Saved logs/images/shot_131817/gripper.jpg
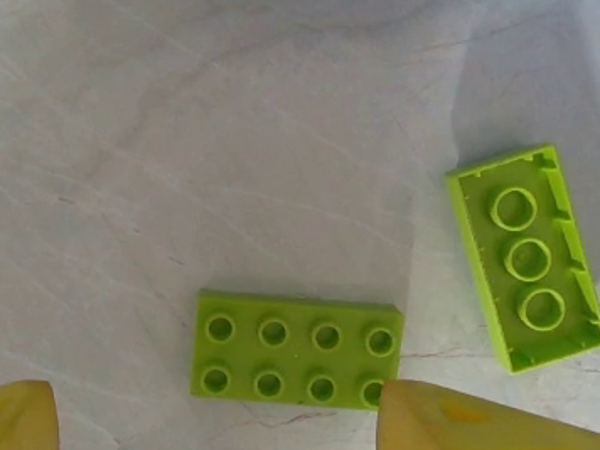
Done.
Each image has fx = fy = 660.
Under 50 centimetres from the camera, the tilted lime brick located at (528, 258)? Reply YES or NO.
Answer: YES
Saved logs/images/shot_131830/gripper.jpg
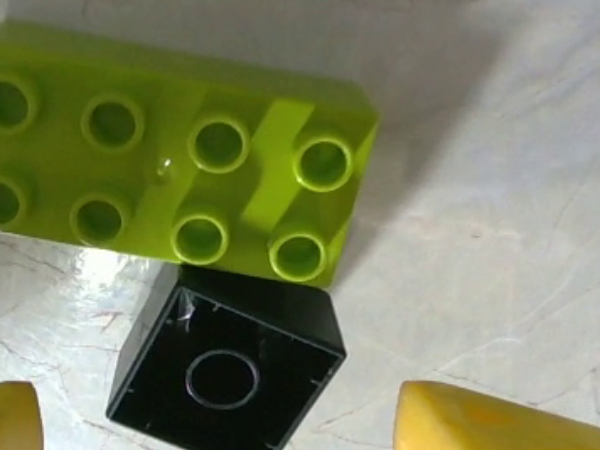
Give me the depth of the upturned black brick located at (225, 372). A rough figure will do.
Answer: Roughly 12 centimetres.
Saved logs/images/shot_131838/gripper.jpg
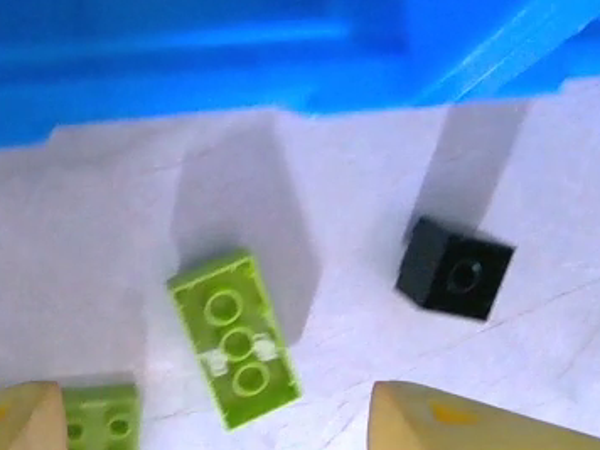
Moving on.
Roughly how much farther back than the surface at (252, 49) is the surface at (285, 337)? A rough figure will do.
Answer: by 7 centimetres
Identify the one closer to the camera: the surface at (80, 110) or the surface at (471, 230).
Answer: The surface at (80, 110).
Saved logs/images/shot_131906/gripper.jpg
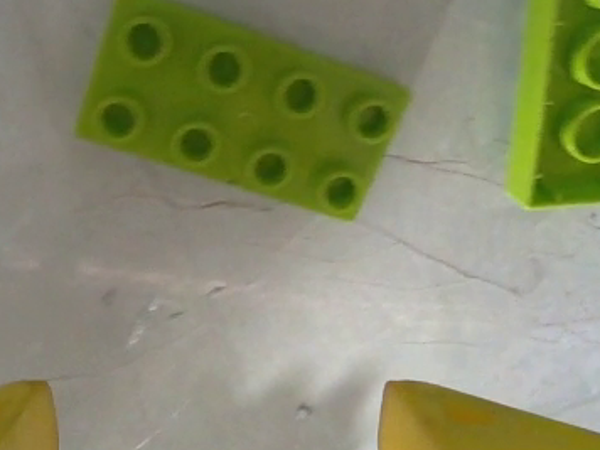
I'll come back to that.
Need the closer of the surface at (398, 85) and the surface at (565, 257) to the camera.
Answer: The surface at (398, 85).
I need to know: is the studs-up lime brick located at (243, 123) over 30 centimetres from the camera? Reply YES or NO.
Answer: NO
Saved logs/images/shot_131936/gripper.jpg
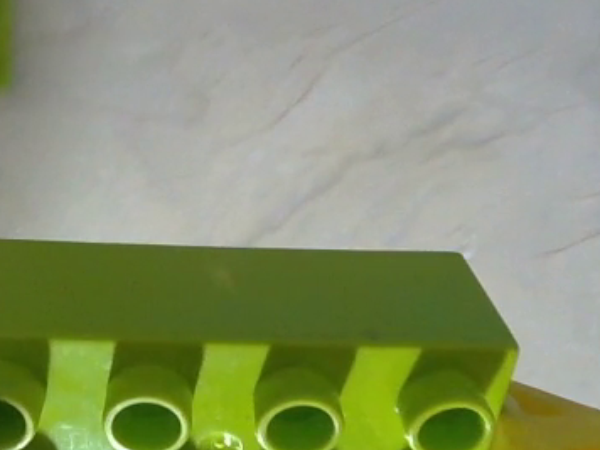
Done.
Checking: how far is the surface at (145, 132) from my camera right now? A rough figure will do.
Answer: Around 19 centimetres.
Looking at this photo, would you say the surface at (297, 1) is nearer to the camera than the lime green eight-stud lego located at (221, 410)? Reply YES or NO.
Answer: NO
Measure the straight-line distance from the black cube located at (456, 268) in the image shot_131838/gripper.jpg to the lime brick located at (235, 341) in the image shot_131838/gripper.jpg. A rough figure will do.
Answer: About 9 centimetres.
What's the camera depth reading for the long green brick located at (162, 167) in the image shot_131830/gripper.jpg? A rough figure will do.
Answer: Approximately 10 centimetres.
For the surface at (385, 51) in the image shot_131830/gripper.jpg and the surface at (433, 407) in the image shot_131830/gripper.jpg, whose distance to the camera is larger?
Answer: It's the surface at (385, 51) in the image shot_131830/gripper.jpg.
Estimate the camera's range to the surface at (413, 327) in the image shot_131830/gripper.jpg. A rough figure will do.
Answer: 14 centimetres, roughly.
